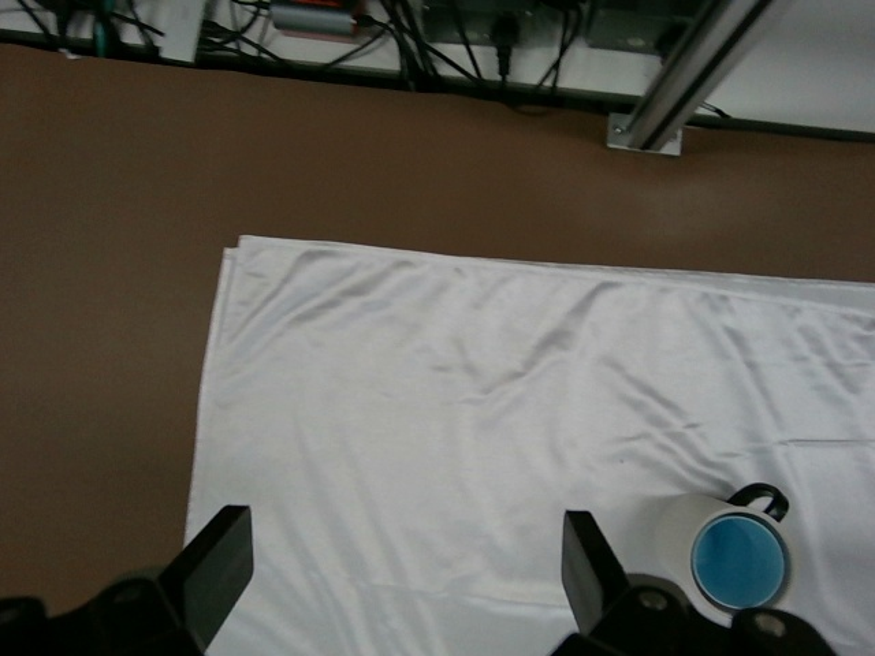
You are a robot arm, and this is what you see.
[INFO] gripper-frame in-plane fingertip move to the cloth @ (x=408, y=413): left: 2.5 centimeters / down: 5.5 centimeters
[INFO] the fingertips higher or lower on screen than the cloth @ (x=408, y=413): lower
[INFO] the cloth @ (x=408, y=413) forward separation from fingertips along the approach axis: 38.5 centimeters
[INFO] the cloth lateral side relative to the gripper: left
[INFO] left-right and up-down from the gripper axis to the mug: right: 27.1 centimeters / down: 16.4 centimeters
